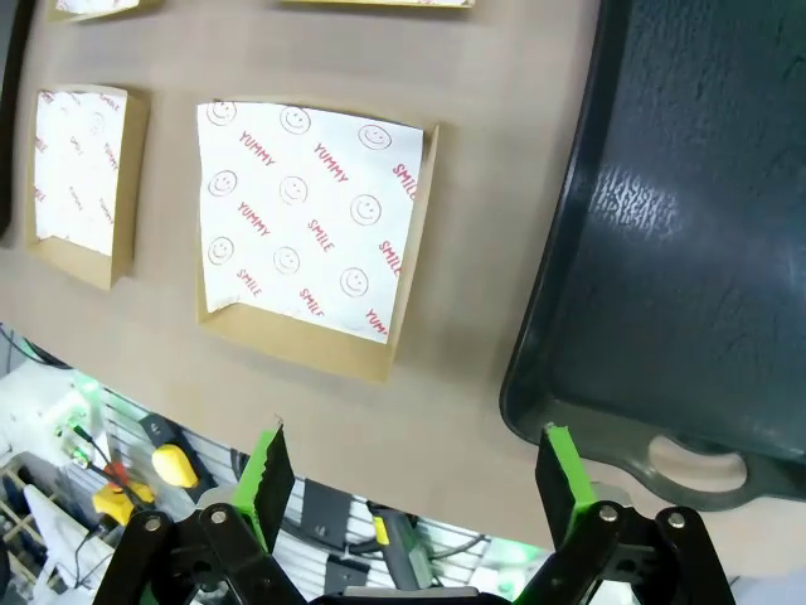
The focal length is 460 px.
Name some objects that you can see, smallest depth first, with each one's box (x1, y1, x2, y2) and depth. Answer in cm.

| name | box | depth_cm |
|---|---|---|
| black plastic tray | [501, 0, 806, 510] | 22.1 |
| white printed paper liner | [198, 102, 423, 343] | 26.2 |
| white printed paper liner | [33, 91, 127, 257] | 28.5 |

